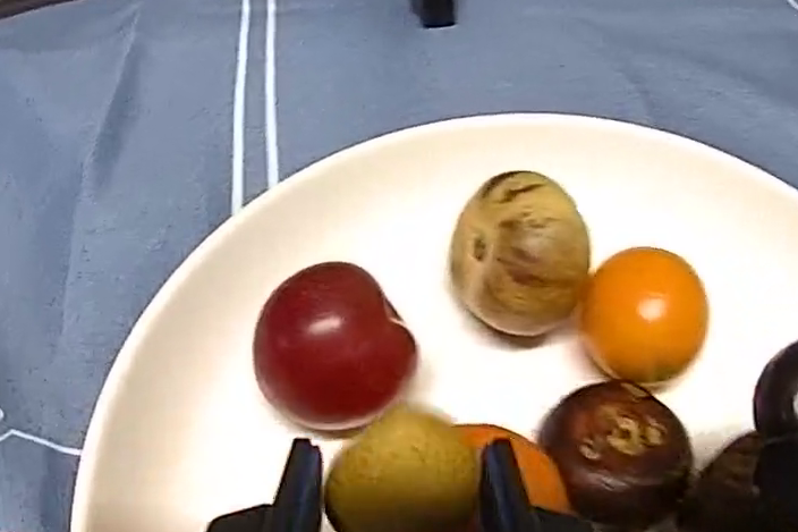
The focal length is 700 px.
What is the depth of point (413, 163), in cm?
21.7
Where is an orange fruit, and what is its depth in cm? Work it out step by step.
Location: (644, 315)
Edges: (628, 382), (661, 248)
Size in pixels = sqrt((661 - 628)**2 + (382 - 248)**2) = 138 px
Physical size ~ 3.7 cm
Depth = focal length * physical size / size in pixels = 700 * 3.7 / 138 = 18.8 cm
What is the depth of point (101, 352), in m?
0.20
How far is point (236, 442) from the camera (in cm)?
17.9
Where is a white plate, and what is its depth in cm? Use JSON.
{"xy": [171, 378], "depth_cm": 17.3}
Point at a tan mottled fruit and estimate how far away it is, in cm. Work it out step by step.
Location: (519, 253)
Edges: (509, 337), (530, 172)
Size in pixels = sqrt((530 - 509)**2 + (337 - 172)**2) = 166 px
Physical size ~ 4.6 cm
Depth = focal length * physical size / size in pixels = 700 * 4.6 / 166 = 19.4 cm
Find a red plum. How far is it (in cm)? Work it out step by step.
Location: (330, 346)
Edges: (263, 394), (391, 307)
Size in pixels = sqrt((391 - 263)**2 + (394 - 307)**2) = 155 px
Physical size ~ 3.8 cm
Depth = focal length * physical size / size in pixels = 700 * 3.8 / 155 = 17.2 cm
